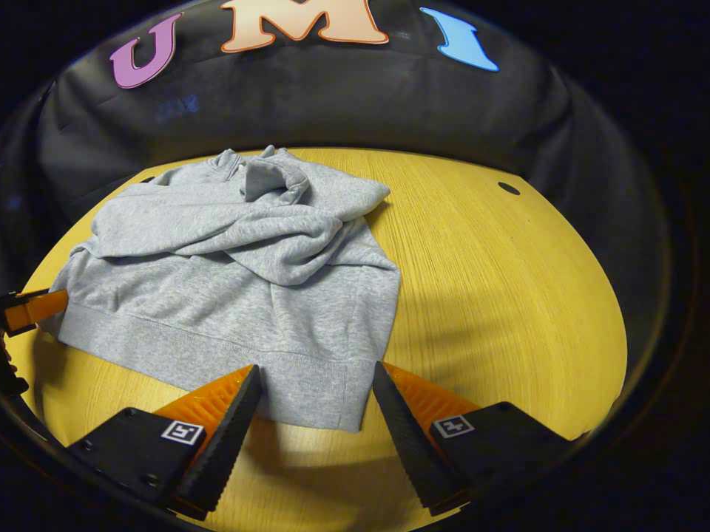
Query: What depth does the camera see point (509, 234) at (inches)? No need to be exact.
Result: about 11in
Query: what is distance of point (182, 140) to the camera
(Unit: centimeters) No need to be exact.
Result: about 42cm
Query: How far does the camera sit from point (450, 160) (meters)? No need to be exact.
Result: about 0.50m
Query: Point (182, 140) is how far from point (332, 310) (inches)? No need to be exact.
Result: about 26in
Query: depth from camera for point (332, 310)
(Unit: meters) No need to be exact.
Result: about 0.18m
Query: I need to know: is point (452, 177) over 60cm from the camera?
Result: no
